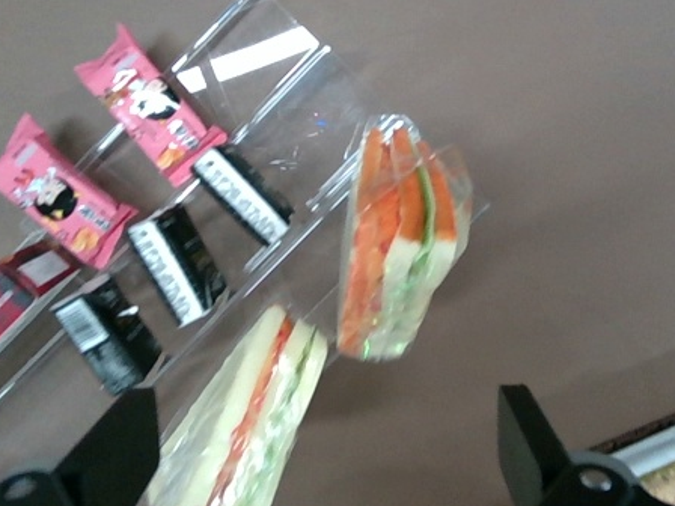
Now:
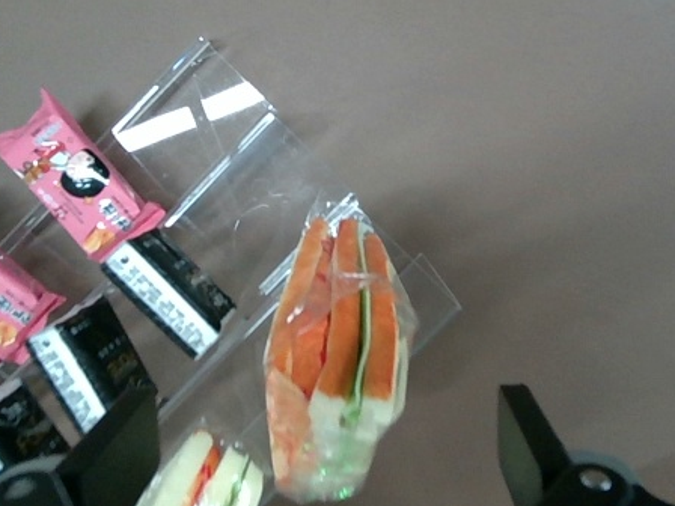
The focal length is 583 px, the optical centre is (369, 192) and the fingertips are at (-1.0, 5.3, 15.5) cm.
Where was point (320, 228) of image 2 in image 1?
[377, 134]
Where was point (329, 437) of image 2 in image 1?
[397, 287]
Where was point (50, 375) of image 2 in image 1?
[146, 261]
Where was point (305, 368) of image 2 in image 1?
[387, 223]
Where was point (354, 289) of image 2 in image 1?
[416, 170]
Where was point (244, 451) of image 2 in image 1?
[312, 322]
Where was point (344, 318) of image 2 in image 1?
[410, 193]
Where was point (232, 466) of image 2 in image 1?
[302, 334]
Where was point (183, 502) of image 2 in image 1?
[266, 356]
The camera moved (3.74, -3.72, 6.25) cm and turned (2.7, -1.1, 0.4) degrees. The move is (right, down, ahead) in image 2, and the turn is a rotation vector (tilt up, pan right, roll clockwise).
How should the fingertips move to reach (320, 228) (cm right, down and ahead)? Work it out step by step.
Match in image 1: (377, 134)
Lens distortion: small
With the camera's turn undone = (377, 134) rotated by (-2.7, 1.1, -0.4) degrees = (388, 162)
Parallax in x = 388 - 320 = 68 px
Pixels from centre = 388 - 369 = 19 px
Depth = (focal length * move right - pixels from centre * move ahead) / parallax = (583 * 3.74 - 19 * 6.25) / 68 = (2180.42 - 118.75) / 68 = 2061.67 / 68 = 30.3 cm
Right of the camera = (x - centre x) * depth / focal length = (320 - 369) * 30.3 / 583 = -2.5 cm
Down from the camera = (y - centre y) * depth / focal length = (228 - 192) * 30.3 / 583 = 1.9 cm
From the fingertips = (right, down, depth) - fingertips = (-2.5, 1.9, 30.3) - (-1.0, 5.3, 15.5) = (-1.5, -3.4, 14.8) cm
If I closed now, would that point be between the fingertips? no
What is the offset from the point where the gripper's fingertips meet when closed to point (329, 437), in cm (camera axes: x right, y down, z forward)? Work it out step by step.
Match in image 1: (397, 287)
Lens distortion: small
With the camera's turn undone = (397, 287) rotated by (-2.7, 1.1, -0.4) degrees = (409, 315)
Parallax in y = 315 - 437 = -122 px
Pixels from centre = 315 - 192 = 123 px
Depth = (focal length * move down - pixels from centre * move ahead) / parallax = (583 * (-3.72) - 123 * 6.25) / (-122) = (-2168.76 - 768.75) / (-122) = -2937.51 / (-122) = 24.1 cm
Right of the camera = (x - centre x) * depth / focal length = (329 - 369) * 24.1 / 583 = -1.7 cm
Down from the camera = (y - centre y) * depth / focal length = (437 - 192) * 24.1 / 583 = 10.1 cm
From the fingertips = (right, down, depth) - fingertips = (-1.7, 10.1, 24.1) - (-1.0, 5.3, 15.5) = (-0.7, 4.8, 8.6) cm
If I closed now, would that point be between the fingertips? no
